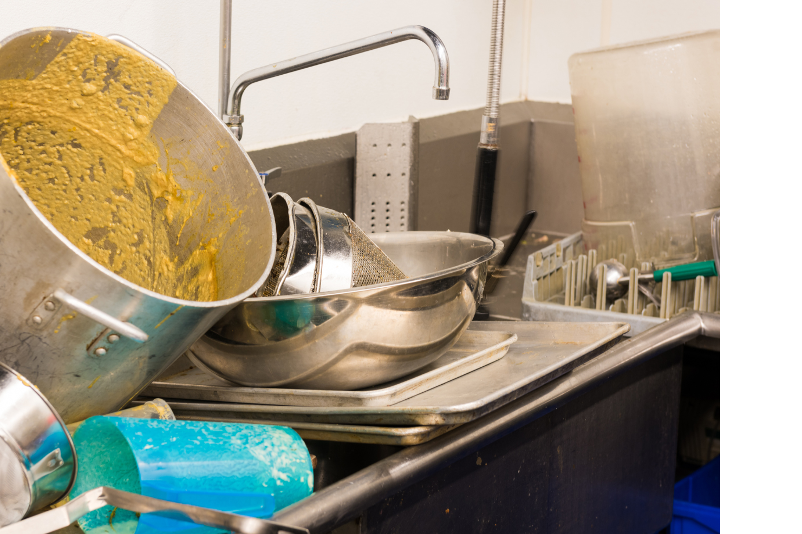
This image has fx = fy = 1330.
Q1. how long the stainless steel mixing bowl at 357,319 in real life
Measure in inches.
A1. My estimate is 14.2 in.

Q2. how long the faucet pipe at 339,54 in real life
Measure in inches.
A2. My estimate is 11.3 in.

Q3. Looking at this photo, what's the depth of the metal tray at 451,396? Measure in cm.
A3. Roughly 151.9 cm.

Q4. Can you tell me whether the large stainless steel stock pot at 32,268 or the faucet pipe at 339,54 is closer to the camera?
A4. Looks like the large stainless steel stock pot.

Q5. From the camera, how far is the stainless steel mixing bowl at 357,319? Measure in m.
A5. About 1.464 m.

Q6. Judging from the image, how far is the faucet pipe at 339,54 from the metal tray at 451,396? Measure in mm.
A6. My estimate is 497 mm.

